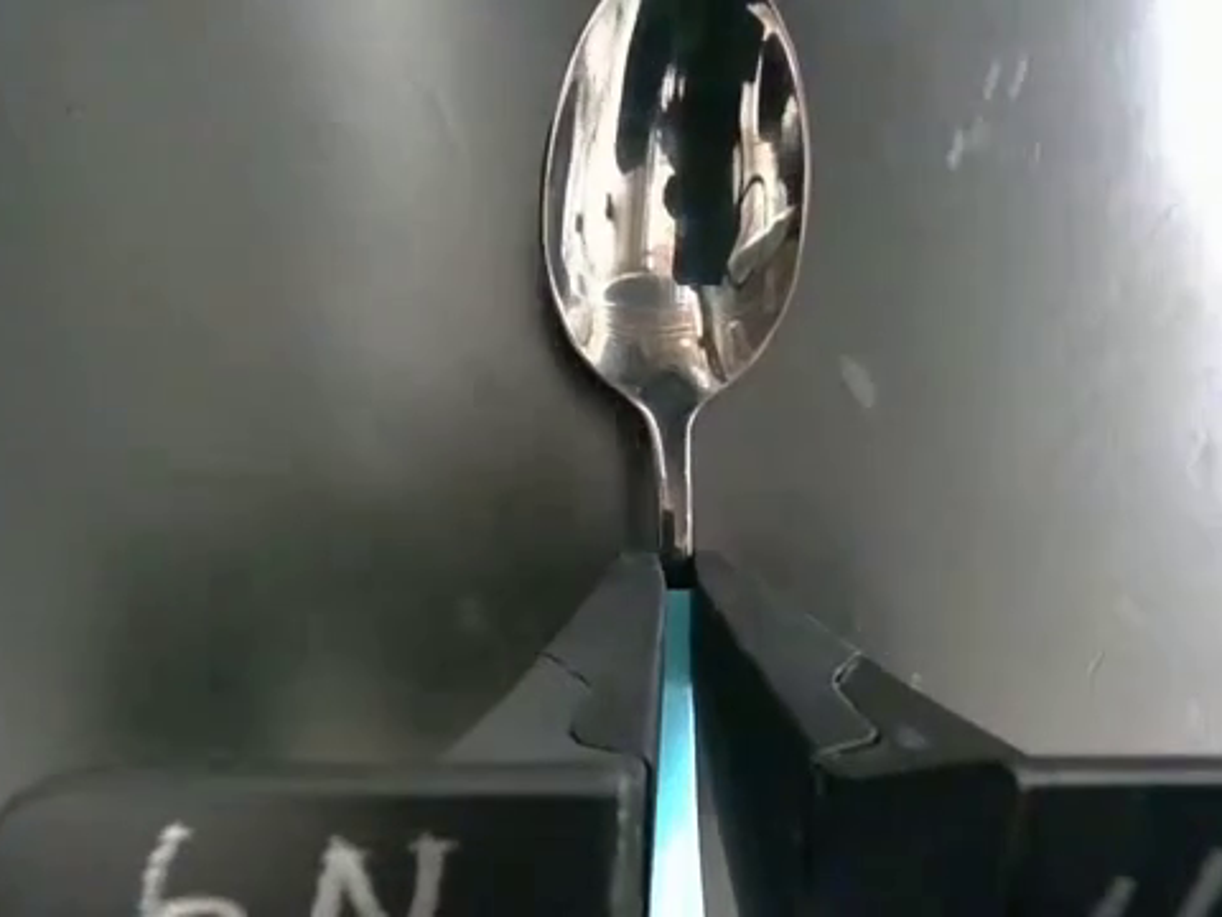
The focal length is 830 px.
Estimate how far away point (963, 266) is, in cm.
13.3
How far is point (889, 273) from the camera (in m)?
0.131
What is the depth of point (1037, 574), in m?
0.132
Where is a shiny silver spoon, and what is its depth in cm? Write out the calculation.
Location: (675, 182)
Endpoints: (547, 270), (791, 289)
Apparent size = sqrt((791 - 547)^2 + (289 - 270)^2) = 245 px
True size ≈ 3.4 cm
Depth = focal length * true size / apparent size = 830 * 3.4 / 245 = 11.5 cm
